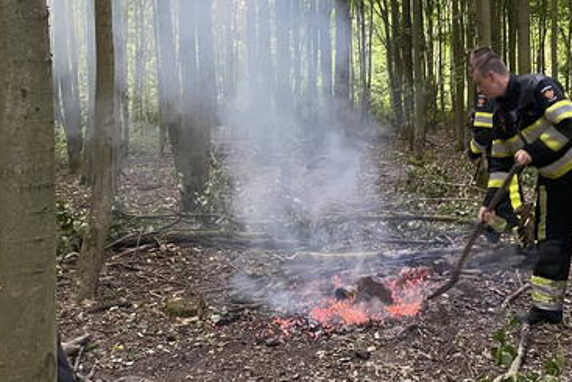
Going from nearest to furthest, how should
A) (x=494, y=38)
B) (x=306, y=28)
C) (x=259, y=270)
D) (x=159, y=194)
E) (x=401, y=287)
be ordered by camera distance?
(x=401, y=287) < (x=259, y=270) < (x=159, y=194) < (x=494, y=38) < (x=306, y=28)

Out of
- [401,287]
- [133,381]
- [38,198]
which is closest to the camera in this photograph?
[38,198]

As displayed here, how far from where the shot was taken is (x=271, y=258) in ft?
22.8

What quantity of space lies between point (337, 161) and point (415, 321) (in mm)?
9708

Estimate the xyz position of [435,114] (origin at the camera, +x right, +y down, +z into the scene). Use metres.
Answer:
(4.95, -2.52, 21.35)

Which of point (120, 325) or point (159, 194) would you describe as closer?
point (120, 325)

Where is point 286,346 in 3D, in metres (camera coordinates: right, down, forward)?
(0.01, 1.10, 4.73)

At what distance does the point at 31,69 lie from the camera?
5.86 feet

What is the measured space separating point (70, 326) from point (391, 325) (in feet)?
8.44

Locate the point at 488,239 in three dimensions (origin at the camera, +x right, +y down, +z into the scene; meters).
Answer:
(1.95, 0.47, 6.22)

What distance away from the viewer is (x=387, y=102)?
25.4 m

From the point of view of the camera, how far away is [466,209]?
790cm

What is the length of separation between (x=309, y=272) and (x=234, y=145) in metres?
13.0

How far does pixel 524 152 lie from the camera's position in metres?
4.35

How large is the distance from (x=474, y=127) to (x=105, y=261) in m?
4.02

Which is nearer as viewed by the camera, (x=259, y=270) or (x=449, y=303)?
(x=449, y=303)

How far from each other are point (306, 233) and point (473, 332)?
3.05 meters

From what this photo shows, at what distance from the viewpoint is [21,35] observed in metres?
1.76

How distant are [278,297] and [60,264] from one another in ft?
8.55

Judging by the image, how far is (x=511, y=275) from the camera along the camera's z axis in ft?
18.7

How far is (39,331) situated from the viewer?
1885 millimetres

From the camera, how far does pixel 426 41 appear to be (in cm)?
1628
